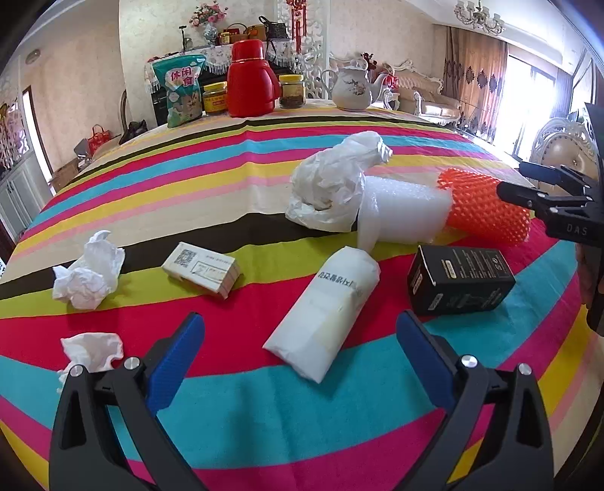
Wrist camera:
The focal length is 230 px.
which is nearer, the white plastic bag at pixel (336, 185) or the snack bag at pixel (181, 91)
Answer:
white plastic bag
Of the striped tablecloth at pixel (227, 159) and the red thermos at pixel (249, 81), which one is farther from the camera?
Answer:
red thermos
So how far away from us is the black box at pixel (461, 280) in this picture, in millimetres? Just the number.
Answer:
128
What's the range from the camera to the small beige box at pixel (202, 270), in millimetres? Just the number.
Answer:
170
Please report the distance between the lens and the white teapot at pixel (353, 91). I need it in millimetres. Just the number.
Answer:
548
